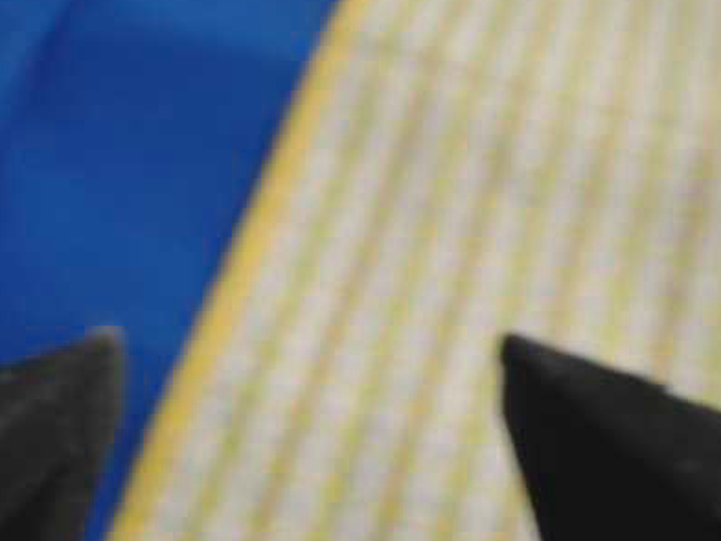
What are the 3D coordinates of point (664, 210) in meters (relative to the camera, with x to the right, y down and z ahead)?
(0.082, -0.016, 0.319)

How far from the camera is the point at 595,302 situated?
11.86 inches

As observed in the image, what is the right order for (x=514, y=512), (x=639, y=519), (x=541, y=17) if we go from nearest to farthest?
(x=639, y=519) < (x=514, y=512) < (x=541, y=17)

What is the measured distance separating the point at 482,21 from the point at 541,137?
1.85 inches

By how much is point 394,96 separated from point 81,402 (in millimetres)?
212

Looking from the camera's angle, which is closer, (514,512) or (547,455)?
(547,455)

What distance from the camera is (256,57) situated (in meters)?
0.341

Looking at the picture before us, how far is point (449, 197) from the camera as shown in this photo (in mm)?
318

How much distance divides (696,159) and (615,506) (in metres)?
0.229

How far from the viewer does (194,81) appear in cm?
33.4

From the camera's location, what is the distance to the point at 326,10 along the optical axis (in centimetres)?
35.4

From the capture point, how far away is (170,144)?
321 millimetres

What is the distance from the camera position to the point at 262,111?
330mm

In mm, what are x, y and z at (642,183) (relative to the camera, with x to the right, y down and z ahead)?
(77, -24, 324)

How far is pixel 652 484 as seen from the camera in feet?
0.352

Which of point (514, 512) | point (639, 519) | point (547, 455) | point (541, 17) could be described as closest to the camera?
point (639, 519)

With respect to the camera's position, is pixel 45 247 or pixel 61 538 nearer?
pixel 61 538

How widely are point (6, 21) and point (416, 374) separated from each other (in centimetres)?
16.2

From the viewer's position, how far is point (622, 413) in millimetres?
123

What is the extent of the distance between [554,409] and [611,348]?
16.1cm

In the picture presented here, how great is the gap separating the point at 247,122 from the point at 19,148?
6.3 cm

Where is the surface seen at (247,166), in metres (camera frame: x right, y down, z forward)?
(-0.031, -0.028, 0.319)

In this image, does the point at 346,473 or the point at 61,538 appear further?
the point at 346,473
